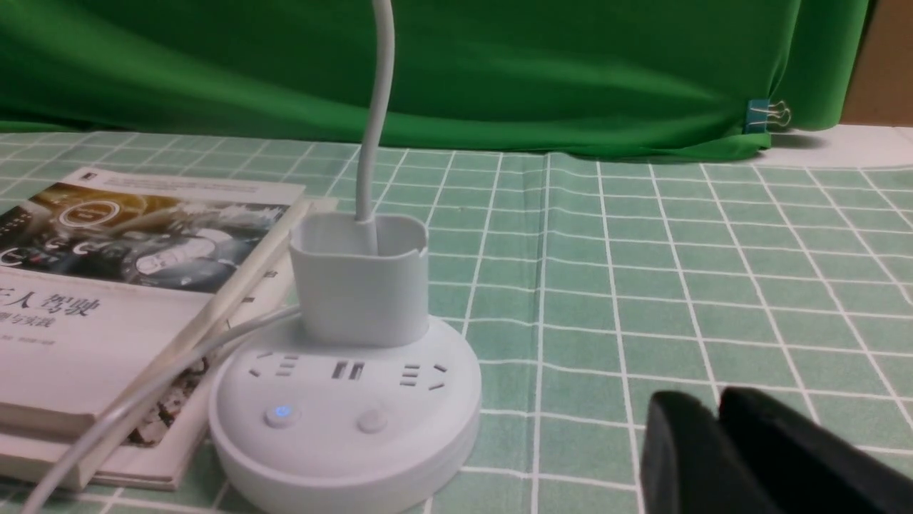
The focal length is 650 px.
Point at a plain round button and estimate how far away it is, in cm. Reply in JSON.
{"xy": [280, 416], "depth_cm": 29.8}
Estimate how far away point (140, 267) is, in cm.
39.8
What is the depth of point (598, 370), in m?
0.381
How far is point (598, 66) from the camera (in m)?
0.641
